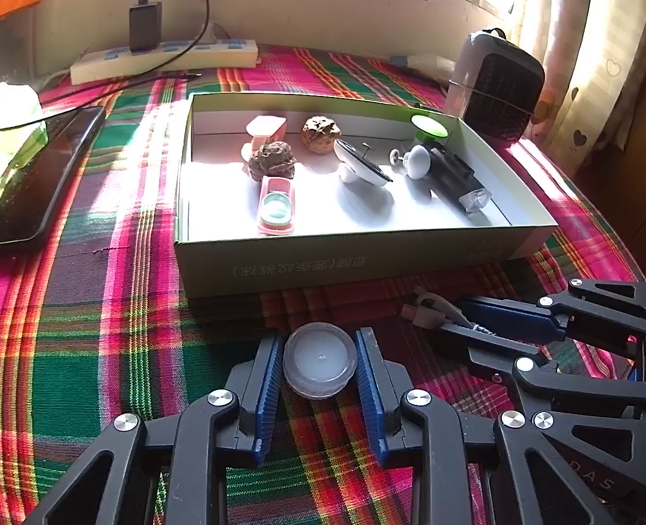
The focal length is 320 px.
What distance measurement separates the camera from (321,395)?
106 mm

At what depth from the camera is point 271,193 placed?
0.16 m

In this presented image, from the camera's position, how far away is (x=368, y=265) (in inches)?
5.78

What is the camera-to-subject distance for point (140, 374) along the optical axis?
4.16 inches

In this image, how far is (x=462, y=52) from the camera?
26.6 cm

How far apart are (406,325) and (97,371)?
143 mm

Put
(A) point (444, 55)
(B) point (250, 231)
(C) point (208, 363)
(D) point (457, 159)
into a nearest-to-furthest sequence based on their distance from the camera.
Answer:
(C) point (208, 363)
(B) point (250, 231)
(D) point (457, 159)
(A) point (444, 55)

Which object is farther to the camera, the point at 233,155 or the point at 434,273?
the point at 233,155

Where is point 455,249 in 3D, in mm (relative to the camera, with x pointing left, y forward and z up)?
(-71, 158, 7)

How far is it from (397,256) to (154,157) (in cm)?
17.2

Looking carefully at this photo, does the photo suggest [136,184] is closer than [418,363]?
No

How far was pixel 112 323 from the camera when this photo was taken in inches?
4.52

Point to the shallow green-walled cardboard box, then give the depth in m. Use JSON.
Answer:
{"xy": [359, 256], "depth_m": 0.138}

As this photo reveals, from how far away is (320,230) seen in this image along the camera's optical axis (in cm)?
17.4

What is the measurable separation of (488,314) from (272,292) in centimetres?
10.5

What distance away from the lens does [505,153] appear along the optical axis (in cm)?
34.1

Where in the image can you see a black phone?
(36, 179)

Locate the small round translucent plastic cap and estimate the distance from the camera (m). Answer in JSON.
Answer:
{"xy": [320, 360], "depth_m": 0.109}

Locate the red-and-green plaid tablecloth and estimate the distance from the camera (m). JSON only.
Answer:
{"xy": [61, 370], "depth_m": 0.094}

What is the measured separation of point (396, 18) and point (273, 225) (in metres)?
0.56

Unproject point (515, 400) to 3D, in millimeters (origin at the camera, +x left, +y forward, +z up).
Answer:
(-74, 97, -53)

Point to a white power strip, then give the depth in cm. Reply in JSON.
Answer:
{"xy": [164, 56], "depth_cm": 29.0}
